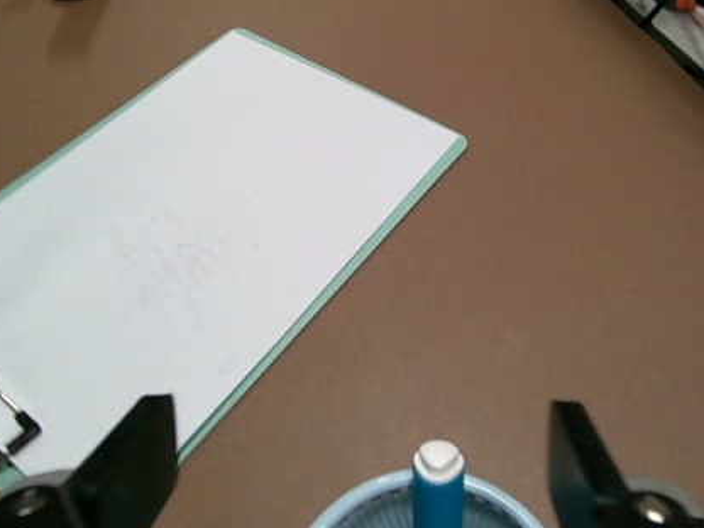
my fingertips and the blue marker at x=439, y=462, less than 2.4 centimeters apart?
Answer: No.
